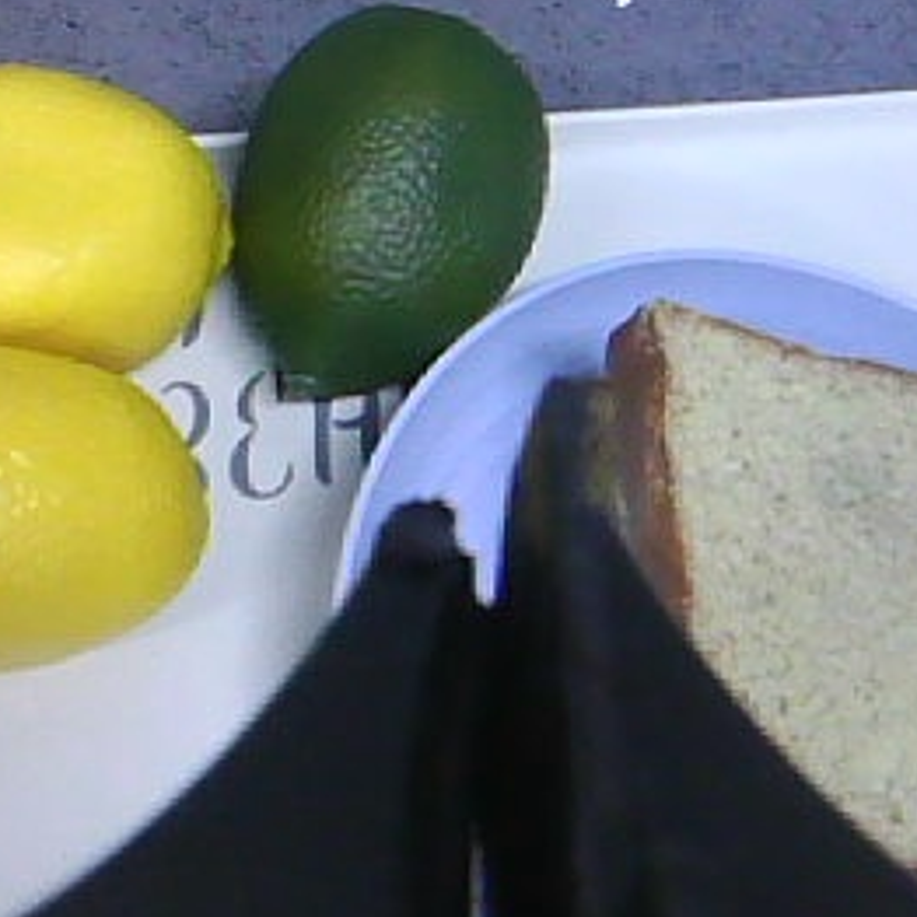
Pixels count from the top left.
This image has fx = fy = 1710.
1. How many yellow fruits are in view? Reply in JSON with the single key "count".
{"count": 2}
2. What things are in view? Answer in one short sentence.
Yellow lemons, a green lime, and a slice of bread on a bluish plate are on a white surface with lettering, with black gripper fingers in front.
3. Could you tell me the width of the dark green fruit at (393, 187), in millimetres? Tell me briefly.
63 millimetres, roughly.
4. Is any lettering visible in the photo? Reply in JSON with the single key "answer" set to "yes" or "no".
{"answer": "yes"}
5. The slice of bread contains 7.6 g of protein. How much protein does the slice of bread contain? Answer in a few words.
7.6 g of protein
